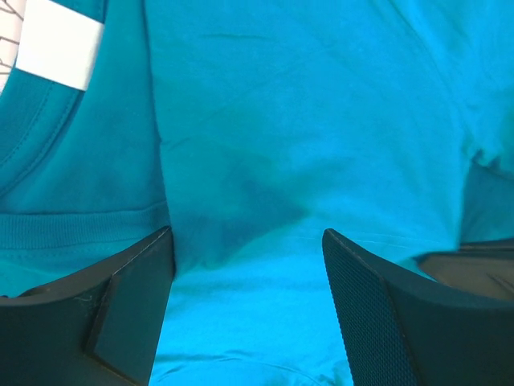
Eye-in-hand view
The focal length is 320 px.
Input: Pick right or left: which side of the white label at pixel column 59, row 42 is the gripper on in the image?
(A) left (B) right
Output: B
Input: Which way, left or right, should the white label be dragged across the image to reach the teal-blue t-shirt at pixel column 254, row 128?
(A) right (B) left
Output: A
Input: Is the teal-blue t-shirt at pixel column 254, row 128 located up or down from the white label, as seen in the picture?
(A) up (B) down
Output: B
